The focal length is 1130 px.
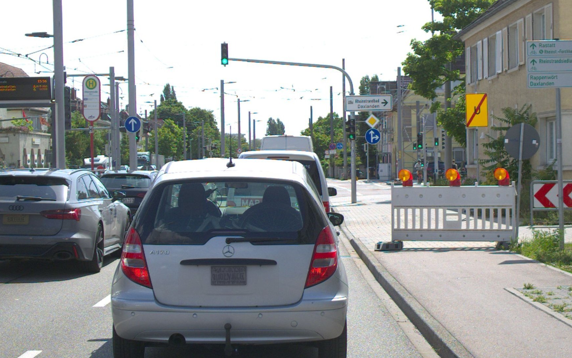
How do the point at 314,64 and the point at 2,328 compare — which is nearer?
the point at 2,328

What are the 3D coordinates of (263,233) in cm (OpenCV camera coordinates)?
(-18, 44, 912)

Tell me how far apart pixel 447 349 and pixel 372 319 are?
2.26m

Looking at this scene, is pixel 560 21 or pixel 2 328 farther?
pixel 560 21

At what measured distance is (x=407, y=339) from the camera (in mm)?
10137

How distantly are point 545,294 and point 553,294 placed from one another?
0.64ft

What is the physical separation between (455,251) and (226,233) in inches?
412

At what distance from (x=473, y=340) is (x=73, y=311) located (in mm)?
4543

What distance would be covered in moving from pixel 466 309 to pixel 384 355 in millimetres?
2106

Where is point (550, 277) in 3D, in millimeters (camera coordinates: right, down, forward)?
(3226, 1197, 13832)

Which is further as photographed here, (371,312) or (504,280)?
(504,280)

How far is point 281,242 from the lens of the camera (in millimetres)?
7943

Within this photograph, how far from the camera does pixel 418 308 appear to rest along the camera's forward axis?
1148 cm

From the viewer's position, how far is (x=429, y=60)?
148ft

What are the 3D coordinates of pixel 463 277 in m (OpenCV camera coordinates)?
(2.23, 1.23, 14.27)

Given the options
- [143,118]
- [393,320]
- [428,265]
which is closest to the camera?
[393,320]

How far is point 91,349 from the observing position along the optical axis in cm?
946

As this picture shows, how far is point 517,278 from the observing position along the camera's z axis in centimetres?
1393

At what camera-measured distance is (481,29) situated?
130 feet

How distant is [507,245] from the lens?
1859cm

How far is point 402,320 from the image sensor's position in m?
11.4

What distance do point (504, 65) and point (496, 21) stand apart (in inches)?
58.2

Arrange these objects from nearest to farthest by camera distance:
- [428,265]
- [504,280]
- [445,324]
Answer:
[445,324], [504,280], [428,265]
